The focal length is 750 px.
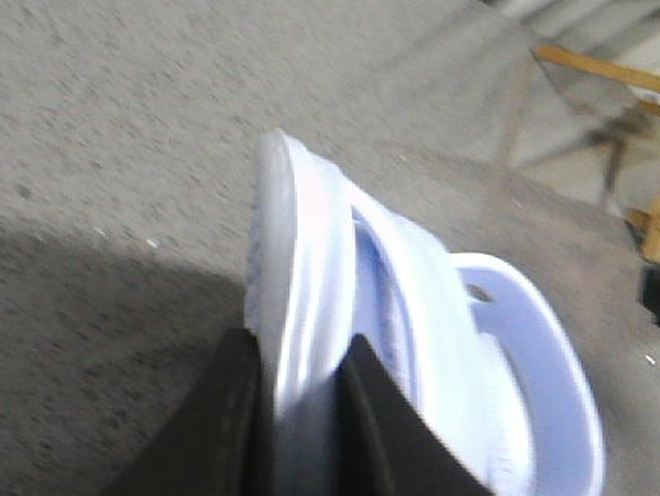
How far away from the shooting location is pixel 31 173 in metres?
0.283

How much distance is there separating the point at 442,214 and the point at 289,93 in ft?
0.523

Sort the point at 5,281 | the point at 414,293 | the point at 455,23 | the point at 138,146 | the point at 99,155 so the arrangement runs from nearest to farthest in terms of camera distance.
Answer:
the point at 414,293
the point at 5,281
the point at 99,155
the point at 138,146
the point at 455,23

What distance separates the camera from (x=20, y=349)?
0.825ft

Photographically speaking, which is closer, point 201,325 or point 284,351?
point 284,351

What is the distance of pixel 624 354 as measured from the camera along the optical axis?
0.715m

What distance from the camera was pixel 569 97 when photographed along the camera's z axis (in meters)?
1.005

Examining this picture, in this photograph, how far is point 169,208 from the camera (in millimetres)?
334

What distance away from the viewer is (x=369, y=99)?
0.543 m

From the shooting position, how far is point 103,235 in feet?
0.979

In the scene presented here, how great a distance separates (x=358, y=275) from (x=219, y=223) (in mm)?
219

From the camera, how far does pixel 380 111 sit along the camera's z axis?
548mm

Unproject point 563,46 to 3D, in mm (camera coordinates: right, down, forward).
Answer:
(348, -301, 1112)

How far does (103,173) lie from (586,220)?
0.623 m

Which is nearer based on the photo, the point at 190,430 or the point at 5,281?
the point at 190,430

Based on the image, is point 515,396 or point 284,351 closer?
point 284,351

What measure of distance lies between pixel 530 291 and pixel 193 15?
0.255 m

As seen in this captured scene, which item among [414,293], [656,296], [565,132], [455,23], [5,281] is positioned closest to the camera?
[414,293]

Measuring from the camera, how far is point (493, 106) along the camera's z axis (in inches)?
29.59

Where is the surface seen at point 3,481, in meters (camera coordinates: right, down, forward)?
(-0.099, 0.070, 0.231)

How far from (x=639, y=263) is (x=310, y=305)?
2.847 feet

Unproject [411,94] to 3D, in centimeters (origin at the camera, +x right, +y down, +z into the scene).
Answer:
(6.7, -12.5, 60.4)

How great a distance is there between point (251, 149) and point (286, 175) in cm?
28.3
